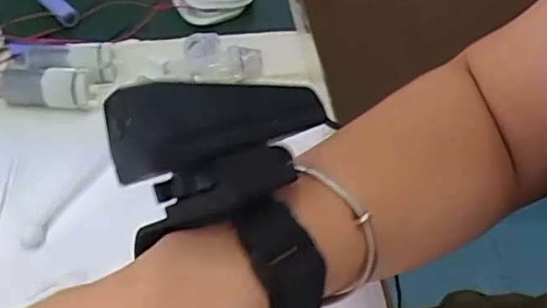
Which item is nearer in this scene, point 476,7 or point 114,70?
point 114,70

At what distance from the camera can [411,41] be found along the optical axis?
1216mm

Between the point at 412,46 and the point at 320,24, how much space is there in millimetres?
244

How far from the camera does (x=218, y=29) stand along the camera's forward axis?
0.461m

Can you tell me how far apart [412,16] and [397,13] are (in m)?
0.033

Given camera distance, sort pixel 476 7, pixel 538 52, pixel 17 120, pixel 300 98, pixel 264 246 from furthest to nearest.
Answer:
pixel 476 7, pixel 17 120, pixel 538 52, pixel 300 98, pixel 264 246

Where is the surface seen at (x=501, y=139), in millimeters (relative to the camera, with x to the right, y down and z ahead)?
(106, -7, 269)

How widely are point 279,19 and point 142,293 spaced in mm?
567

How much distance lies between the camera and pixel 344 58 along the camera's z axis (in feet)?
3.840

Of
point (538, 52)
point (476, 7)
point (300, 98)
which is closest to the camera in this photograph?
point (300, 98)

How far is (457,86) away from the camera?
0.284m

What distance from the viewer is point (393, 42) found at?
3.953 feet

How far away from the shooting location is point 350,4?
1094 millimetres

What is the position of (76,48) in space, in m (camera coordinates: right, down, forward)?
(-0.138, -0.073, 0.403)

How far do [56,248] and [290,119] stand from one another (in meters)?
0.194

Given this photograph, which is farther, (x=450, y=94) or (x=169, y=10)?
(x=169, y=10)

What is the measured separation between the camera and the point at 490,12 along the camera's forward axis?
1224mm

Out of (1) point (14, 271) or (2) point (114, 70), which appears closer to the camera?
(1) point (14, 271)

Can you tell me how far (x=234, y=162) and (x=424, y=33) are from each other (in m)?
1.110

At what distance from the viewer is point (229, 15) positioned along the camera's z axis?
468 millimetres

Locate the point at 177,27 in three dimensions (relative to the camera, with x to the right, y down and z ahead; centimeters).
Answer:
(-7.5, -9.8, 45.2)

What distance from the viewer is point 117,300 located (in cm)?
17.0

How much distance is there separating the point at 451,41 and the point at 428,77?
3.323 feet
